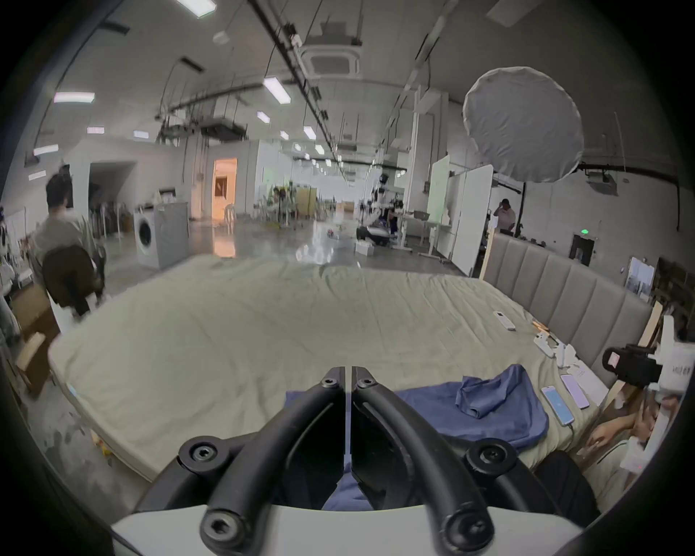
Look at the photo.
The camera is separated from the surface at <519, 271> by 0.90 m.
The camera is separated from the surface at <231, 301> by 0.67 m.
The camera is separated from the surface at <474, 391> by 0.39 m.
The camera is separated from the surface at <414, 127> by 5.14 m.
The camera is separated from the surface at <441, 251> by 4.09 m.
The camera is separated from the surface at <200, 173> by 5.63 m.
